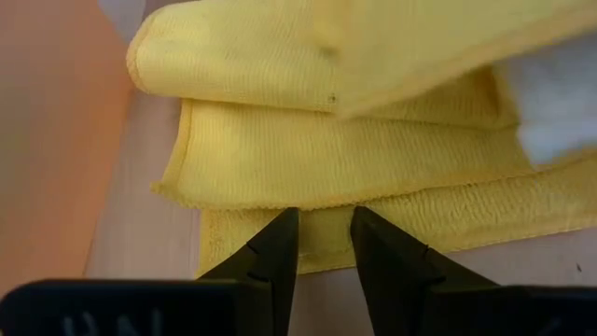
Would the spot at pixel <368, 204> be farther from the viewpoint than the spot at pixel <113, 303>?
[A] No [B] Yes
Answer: B
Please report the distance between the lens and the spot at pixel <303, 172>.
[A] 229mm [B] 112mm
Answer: B
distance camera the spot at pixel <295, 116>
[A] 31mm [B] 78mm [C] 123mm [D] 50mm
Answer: C
